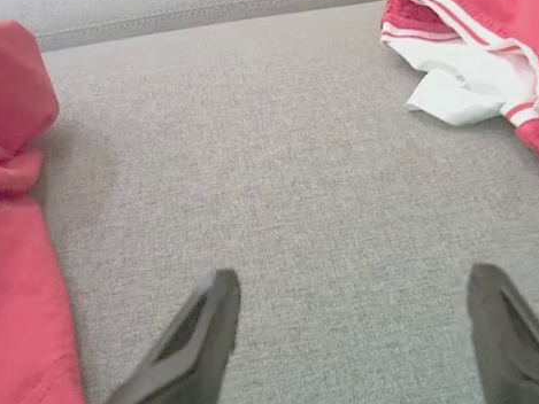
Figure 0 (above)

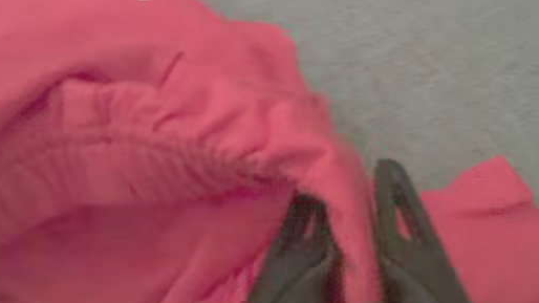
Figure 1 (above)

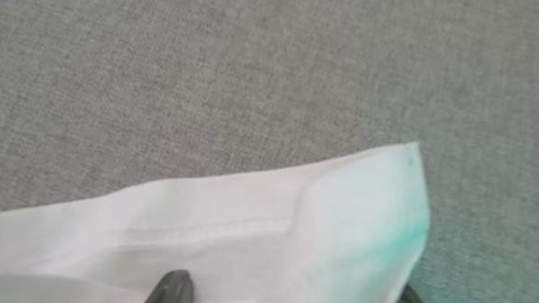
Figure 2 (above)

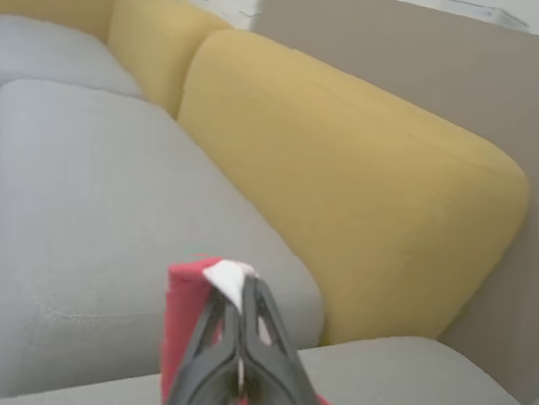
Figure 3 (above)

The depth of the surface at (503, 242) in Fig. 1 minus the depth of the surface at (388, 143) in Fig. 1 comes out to -0.030 m.
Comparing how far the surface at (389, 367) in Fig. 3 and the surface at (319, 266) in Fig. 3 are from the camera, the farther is the surface at (319, 266) in Fig. 3.
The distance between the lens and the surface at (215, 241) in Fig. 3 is 0.797 m.
